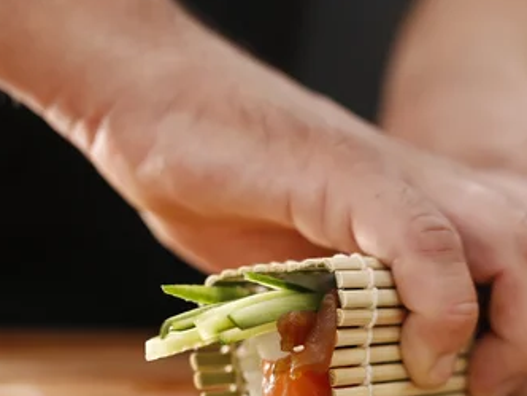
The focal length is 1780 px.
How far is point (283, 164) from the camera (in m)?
0.465
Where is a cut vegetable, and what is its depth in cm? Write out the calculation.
Pixel: (205, 293)
Opposite edges: (161, 288), (250, 293)
Size in the image = √((250 - 161)² + (293 - 288)²) = 89 px
Actual size ≈ 2.3 cm
Distance from the camera = focal length · actual size / size in the image = 1780 · 2.3 / 89 = 46.0 cm
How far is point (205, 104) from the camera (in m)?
0.477
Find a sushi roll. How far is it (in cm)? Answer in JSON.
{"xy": [337, 350], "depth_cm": 43.5}
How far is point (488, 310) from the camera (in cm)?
49.0
